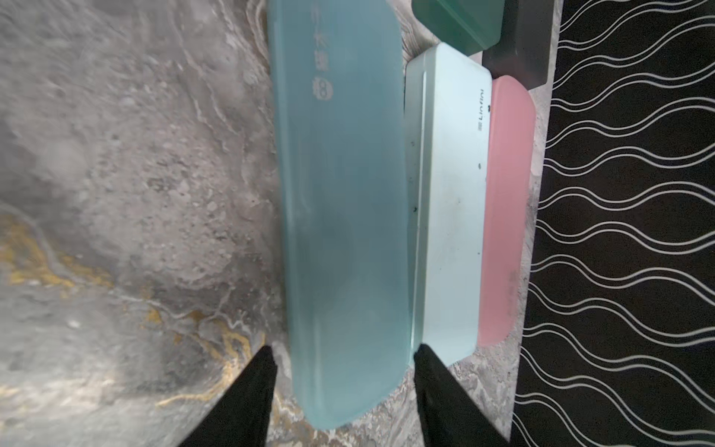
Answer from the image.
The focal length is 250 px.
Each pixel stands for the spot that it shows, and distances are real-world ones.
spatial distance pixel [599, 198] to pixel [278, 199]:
14 inches
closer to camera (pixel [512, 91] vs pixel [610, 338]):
pixel [512, 91]
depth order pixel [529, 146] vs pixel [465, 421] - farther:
pixel [529, 146]
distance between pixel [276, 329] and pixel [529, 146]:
10 inches
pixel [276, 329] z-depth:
5 inches
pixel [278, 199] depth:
5 inches
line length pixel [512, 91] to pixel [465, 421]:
9 inches
